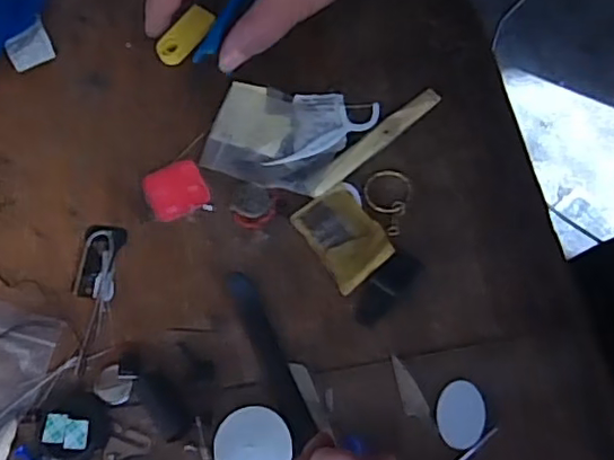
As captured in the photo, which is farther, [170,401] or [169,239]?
[169,239]

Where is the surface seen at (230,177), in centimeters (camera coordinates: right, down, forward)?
(-4.1, -2.8, 35.9)

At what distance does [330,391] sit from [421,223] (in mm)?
100

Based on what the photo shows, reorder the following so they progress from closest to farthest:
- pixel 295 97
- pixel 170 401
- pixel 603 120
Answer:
1. pixel 170 401
2. pixel 295 97
3. pixel 603 120

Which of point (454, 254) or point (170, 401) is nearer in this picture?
point (170, 401)

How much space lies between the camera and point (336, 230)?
1.135ft

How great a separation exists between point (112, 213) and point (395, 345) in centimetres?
16.8

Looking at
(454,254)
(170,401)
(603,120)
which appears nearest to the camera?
(170,401)

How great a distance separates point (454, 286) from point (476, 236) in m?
0.032

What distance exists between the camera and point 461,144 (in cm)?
35.9

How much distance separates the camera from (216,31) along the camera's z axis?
0.393 meters

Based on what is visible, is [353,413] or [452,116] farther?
[452,116]

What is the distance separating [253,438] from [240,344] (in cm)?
4.8

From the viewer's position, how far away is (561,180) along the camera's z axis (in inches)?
45.10

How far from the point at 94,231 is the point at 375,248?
5.91 inches

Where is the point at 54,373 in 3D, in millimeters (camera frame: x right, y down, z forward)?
(-122, 70, 324)

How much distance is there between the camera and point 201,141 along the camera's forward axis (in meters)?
0.372

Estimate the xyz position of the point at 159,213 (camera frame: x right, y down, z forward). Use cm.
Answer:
(-7.9, -0.9, 35.8)

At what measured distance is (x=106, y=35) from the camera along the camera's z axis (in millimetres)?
405

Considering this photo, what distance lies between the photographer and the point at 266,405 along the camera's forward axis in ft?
1.039

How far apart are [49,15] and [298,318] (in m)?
0.243

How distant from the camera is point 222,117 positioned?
374 mm

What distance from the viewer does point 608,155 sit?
1.166m
